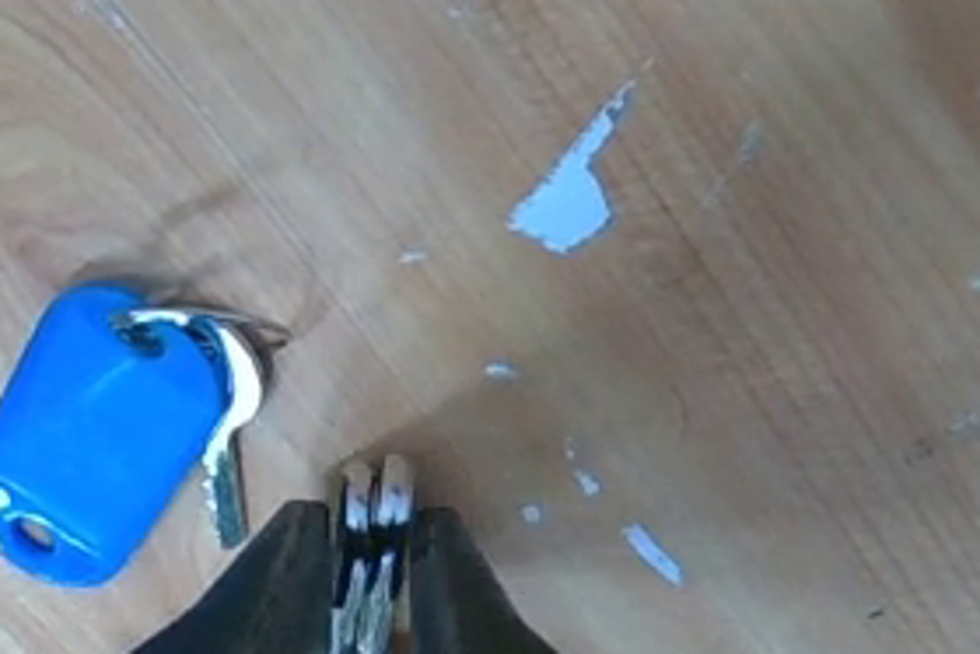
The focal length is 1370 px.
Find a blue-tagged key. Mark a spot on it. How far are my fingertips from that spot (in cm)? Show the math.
Where the fingertips would meet: at (368, 541), depth ≈ 14.9 cm
Blue-tagged key: at (106, 414), depth ≈ 14.8 cm
Ahead = object depth − fingertip depth = 14.8 − 14.9 = -0.1 cm
Right of the fingertips ≈ -2.8 cm
Down from the fingertips ≈ -1.4 cm
Distance = √(ahead² + right² + down²) = √((-0.1)² + (-2.8)² + (-1.4)²) = 3.1 cm
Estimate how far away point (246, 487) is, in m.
0.155
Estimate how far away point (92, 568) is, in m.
0.164
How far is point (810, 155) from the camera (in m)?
0.116
